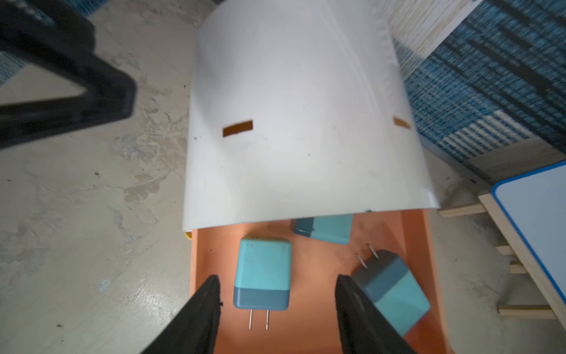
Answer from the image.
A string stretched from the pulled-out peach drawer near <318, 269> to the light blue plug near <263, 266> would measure 5.5 cm.
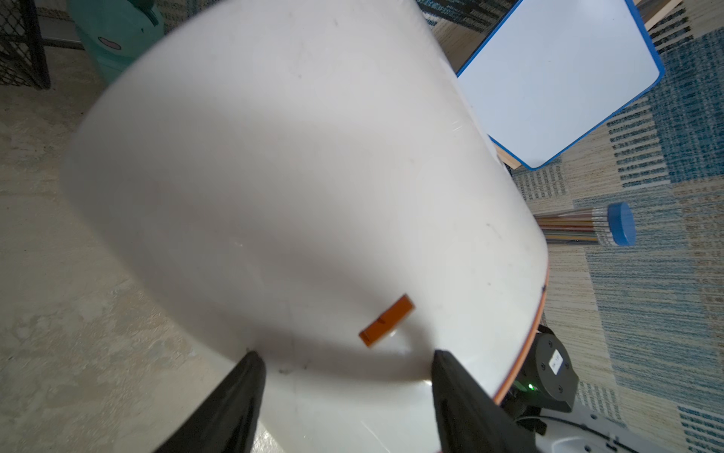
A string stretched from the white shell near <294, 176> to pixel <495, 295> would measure 9.4 cm.
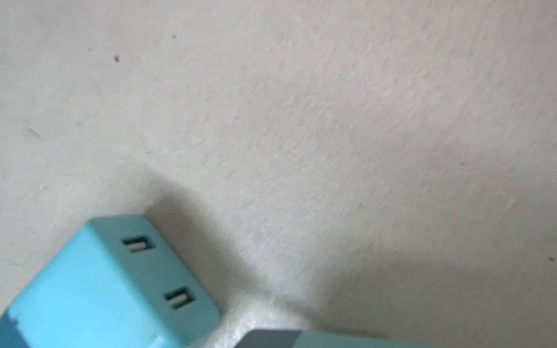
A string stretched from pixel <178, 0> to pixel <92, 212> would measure 6.7 cm.
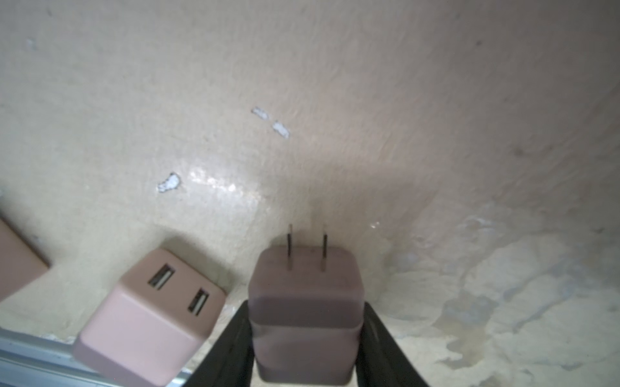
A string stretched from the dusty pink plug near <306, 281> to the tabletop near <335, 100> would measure 6.2 cm.
